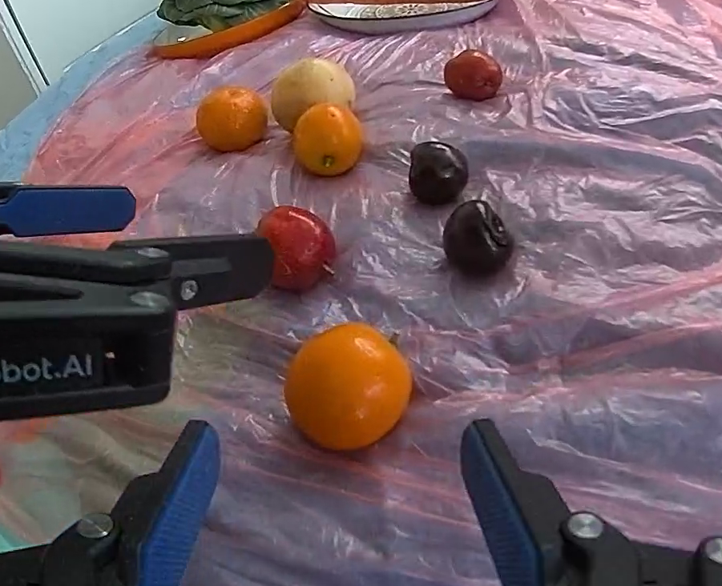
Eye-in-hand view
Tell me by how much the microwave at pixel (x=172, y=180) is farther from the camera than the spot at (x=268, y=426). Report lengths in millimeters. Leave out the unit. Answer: Not visible
